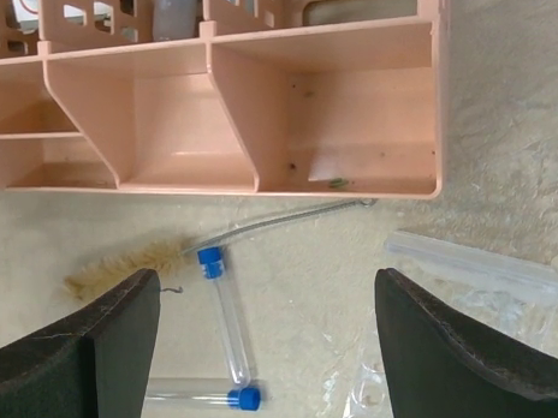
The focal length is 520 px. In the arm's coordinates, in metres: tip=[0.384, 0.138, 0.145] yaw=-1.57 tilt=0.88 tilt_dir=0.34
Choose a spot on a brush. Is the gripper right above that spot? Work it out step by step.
Brush: at (165, 256)
Where the gripper would land: (363, 235)
Offset right in the image ≈ -0.121 m
Offset up in the image ≈ -0.018 m
Image right, in the arm's axes = (cos(yaw), sin(yaw)) = (cos(-1.57), sin(-1.57)) = (0.001, -1.000)
Image up, in the arm's axes = (-sin(yaw), cos(yaw)) = (1.000, 0.001)
Move = offset right · image right + offset up · image up = -0.121 · (0.001, -1.000) + (-0.018) · (1.000, 0.001) = (-0.018, 0.121) m
Goal = tip + move = (0.384, 0.138) + (-0.018, 0.121) = (0.366, 0.259) m
Length of the move = √((-0.018)² + 0.121²) = 0.122 m
Lined up (within 0.02 m)? 0.122 ≥ 0.02, so no
